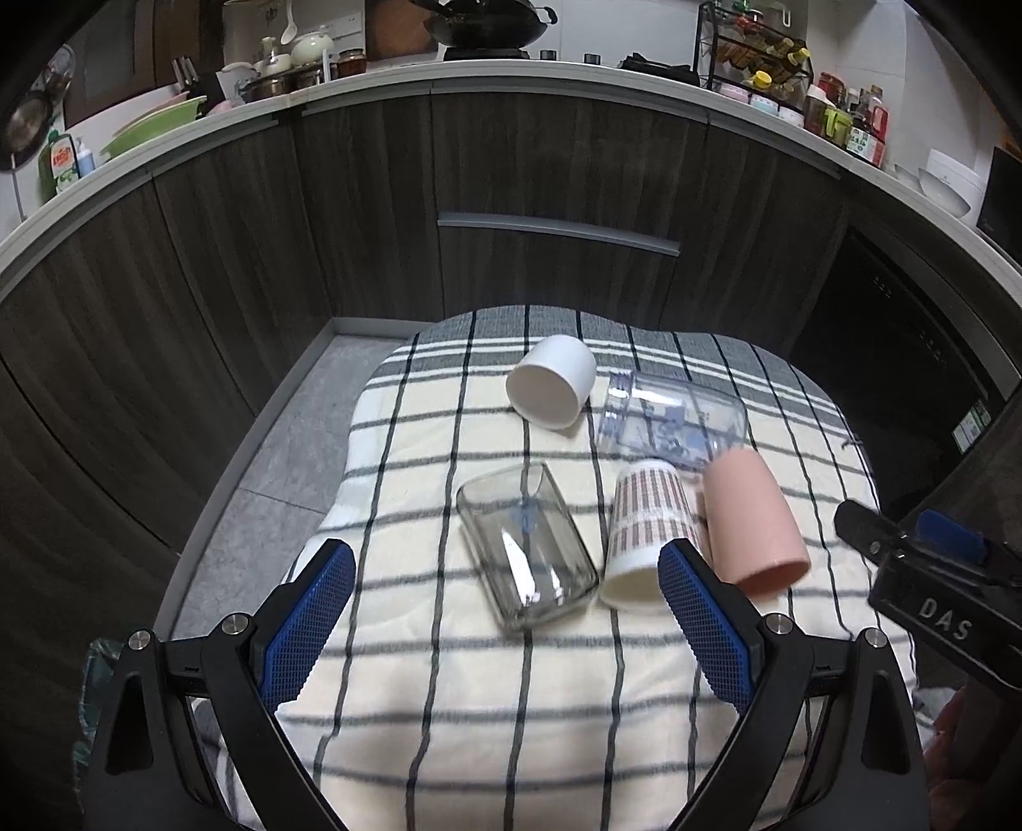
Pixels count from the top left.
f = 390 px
> Tell me how wide the white cup is. [centimeters]
Roughly 8.3cm.
> what's the real distance the plaid cloth at pixel (446, 703) to the white cup at pixel (552, 387)
[centimeters]
Best guess: 24.8cm.
